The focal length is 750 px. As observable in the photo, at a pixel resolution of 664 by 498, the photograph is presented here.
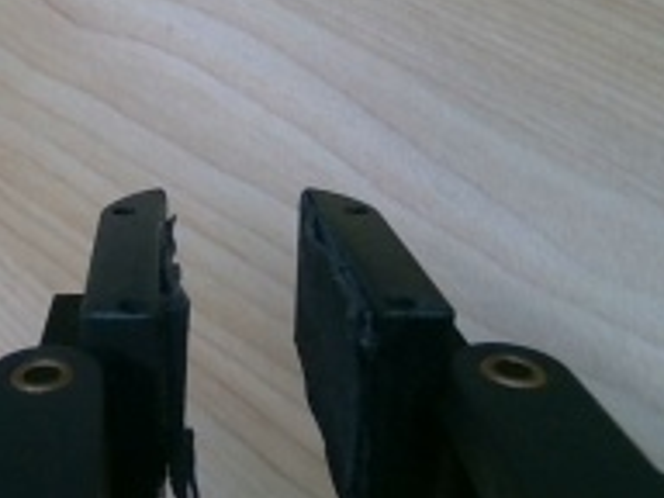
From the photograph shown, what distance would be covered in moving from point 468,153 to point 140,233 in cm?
9.6

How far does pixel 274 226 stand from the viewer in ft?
0.532

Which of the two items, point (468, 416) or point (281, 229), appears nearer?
point (468, 416)

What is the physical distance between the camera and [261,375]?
0.500ft

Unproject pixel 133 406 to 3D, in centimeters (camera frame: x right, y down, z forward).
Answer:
(-2.0, 1.6, 7.3)

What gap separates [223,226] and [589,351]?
0.245ft

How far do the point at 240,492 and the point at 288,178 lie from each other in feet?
0.215

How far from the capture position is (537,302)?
158 mm

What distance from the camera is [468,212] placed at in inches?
6.44

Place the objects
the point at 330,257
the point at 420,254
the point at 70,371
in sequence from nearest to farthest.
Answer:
the point at 70,371 → the point at 330,257 → the point at 420,254

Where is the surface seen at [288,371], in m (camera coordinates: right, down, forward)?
(-0.009, 0.024, 0.152)

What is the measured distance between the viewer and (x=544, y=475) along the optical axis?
0.062 m

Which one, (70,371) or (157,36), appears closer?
(70,371)

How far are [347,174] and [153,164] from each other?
43 millimetres

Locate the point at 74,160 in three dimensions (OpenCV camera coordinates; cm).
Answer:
(-6.0, -2.0, 16.7)

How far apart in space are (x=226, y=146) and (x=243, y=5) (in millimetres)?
39

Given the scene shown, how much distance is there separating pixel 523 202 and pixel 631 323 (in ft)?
0.097

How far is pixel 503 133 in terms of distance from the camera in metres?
0.169

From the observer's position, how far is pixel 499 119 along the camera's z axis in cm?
17.0

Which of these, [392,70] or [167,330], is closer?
[167,330]

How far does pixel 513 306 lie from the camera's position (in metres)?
0.157

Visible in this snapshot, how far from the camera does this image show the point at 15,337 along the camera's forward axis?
153mm

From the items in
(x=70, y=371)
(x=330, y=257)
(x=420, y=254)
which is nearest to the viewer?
(x=70, y=371)
